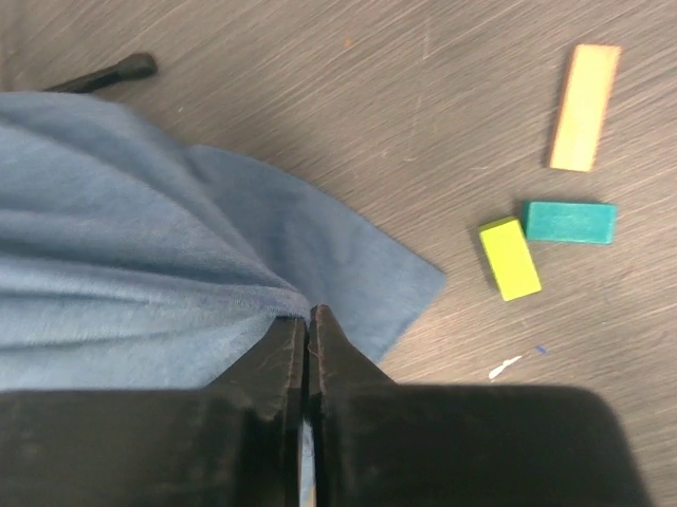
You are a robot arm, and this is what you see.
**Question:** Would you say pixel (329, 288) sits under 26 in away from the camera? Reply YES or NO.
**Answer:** YES

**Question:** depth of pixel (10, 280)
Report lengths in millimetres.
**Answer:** 156 mm

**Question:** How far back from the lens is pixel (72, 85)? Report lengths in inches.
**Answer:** 13.9 in

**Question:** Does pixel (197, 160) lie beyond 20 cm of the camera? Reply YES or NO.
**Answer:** YES

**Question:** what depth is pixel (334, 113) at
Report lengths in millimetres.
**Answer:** 332 mm

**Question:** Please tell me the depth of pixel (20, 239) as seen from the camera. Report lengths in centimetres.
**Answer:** 16.4 cm

